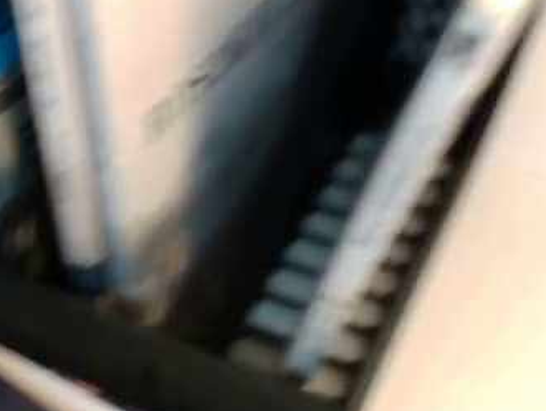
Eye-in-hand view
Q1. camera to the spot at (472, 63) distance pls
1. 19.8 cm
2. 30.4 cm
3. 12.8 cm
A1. 2. 30.4 cm

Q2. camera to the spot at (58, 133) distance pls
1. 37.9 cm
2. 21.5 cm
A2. 1. 37.9 cm

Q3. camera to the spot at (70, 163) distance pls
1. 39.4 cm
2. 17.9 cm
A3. 1. 39.4 cm

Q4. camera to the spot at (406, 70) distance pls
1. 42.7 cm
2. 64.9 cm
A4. 2. 64.9 cm

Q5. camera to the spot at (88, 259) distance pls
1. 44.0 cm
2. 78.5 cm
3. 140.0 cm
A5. 1. 44.0 cm

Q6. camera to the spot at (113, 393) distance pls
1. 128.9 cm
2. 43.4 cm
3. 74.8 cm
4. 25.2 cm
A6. 2. 43.4 cm

